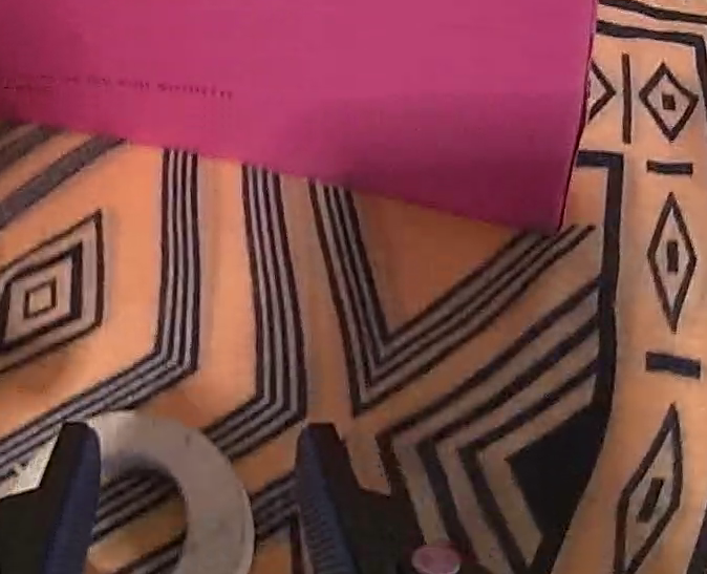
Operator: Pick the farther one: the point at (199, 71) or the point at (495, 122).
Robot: The farther one is the point at (199, 71).
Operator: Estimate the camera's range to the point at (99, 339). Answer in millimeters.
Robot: Maybe 169 millimeters.
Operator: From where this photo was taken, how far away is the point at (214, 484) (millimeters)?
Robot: Approximately 133 millimeters.
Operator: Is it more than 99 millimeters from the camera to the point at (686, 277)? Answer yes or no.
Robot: yes
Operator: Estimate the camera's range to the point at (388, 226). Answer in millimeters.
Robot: I'd say 183 millimeters.
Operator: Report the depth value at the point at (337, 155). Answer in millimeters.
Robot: It's roughly 183 millimeters from the lens.
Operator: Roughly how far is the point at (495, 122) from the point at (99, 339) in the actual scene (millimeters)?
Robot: I'd say 120 millimeters.
